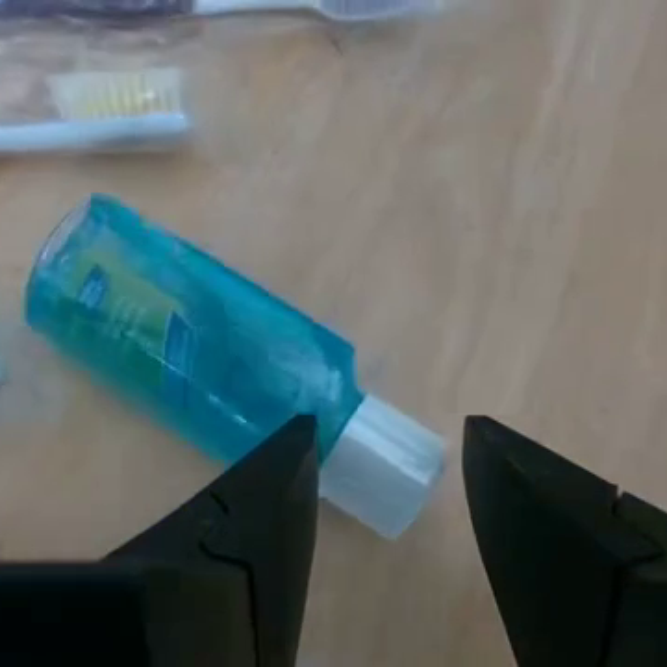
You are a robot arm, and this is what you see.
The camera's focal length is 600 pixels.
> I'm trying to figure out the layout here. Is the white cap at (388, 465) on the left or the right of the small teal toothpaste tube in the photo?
Right
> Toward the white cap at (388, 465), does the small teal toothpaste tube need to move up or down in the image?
Down
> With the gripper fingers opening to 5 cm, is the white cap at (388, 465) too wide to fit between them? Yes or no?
No
